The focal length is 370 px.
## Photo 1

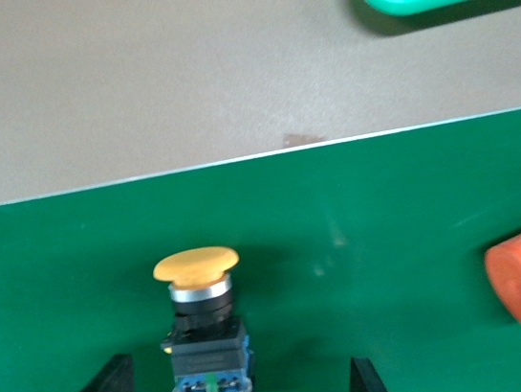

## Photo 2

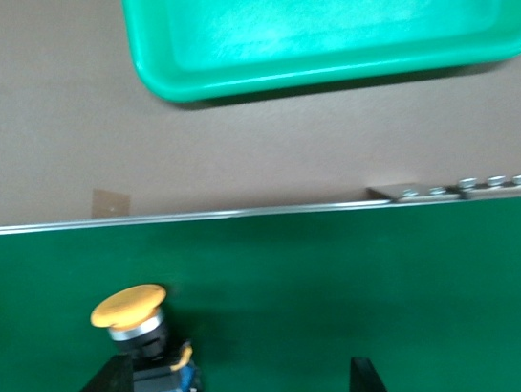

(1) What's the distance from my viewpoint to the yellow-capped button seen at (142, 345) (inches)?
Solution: 7.5
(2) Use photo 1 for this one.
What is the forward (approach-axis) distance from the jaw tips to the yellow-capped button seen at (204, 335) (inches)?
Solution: 0.2
